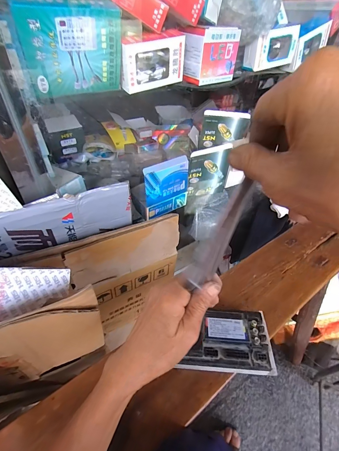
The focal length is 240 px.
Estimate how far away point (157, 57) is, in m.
0.396
